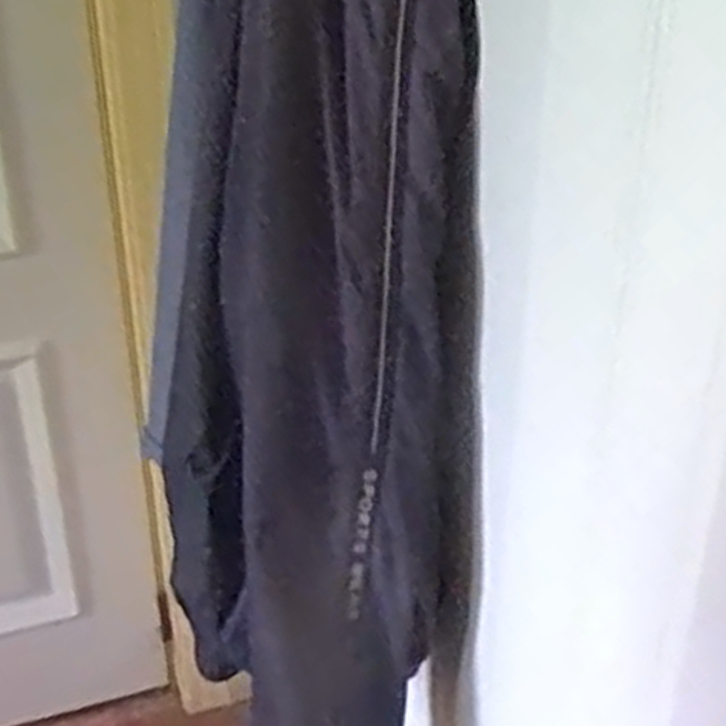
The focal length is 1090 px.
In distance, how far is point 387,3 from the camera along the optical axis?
572 millimetres

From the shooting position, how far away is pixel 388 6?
0.572 metres

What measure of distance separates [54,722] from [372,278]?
1.372 metres

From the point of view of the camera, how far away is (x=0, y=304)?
1.386 metres

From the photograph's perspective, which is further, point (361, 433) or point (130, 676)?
point (130, 676)

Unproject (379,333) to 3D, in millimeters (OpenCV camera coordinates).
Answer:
(11, -19, 673)

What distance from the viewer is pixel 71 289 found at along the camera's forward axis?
1391 millimetres

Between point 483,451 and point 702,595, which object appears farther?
point 483,451

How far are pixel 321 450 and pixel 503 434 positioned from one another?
0.398 feet

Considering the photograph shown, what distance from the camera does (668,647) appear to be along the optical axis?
21.23 inches

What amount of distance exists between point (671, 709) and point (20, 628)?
52.64 inches

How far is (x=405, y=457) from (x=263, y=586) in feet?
0.466

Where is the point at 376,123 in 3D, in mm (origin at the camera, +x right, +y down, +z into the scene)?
(8, -136, 605)

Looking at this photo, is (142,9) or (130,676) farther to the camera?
(130,676)

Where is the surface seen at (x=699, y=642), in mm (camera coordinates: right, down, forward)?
(153, 126, 509)

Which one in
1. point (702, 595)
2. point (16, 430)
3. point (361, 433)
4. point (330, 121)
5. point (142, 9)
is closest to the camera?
point (702, 595)

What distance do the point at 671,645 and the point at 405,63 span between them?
0.329 m

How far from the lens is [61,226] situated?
136.6cm

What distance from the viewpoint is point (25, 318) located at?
55.25 inches

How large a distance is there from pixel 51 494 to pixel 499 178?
45.72 inches

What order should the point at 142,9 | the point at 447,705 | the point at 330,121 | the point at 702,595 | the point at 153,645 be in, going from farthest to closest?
the point at 153,645 → the point at 142,9 → the point at 447,705 → the point at 330,121 → the point at 702,595

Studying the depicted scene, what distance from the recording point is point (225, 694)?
1.834 meters

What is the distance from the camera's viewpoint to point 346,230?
2.086ft
